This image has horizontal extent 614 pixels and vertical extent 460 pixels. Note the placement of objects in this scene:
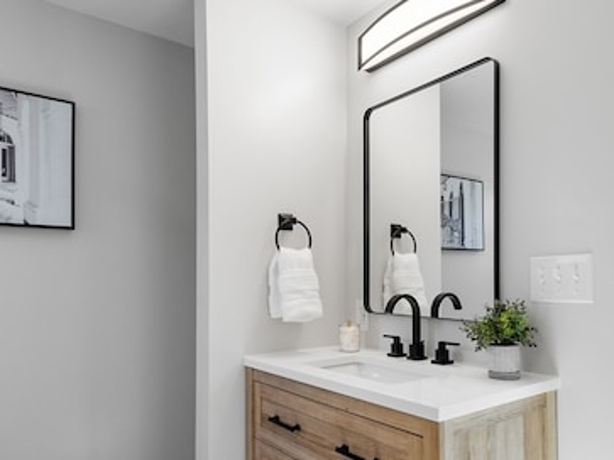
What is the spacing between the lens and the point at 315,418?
1475mm

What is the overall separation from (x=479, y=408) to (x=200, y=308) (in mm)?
1093

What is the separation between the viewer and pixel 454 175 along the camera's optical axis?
169cm

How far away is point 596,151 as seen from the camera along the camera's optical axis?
131 centimetres

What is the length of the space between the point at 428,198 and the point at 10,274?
1612mm

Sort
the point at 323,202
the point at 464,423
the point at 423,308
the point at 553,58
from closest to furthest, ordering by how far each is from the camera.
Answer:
the point at 464,423, the point at 553,58, the point at 423,308, the point at 323,202

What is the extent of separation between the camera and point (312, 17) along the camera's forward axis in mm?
2174

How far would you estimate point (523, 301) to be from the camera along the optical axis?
145 cm

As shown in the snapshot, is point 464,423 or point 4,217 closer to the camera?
point 464,423

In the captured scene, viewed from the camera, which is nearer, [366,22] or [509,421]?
[509,421]

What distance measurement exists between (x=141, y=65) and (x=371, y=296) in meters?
1.47

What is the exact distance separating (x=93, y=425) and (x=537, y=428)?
1755mm

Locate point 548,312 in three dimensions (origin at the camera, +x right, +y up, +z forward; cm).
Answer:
(70, -24, 138)

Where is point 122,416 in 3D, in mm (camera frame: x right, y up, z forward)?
(-796, -821, 2191)

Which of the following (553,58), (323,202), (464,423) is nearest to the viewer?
(464,423)

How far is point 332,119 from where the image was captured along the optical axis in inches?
86.3

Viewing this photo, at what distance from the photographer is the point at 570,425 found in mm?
1303

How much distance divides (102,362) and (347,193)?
4.18 ft

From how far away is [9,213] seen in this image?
1.99 meters

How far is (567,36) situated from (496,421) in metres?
1.08

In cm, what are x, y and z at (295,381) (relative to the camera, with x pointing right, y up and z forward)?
(-3, -49, 158)

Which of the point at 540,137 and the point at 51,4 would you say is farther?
the point at 51,4

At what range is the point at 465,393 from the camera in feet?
3.98
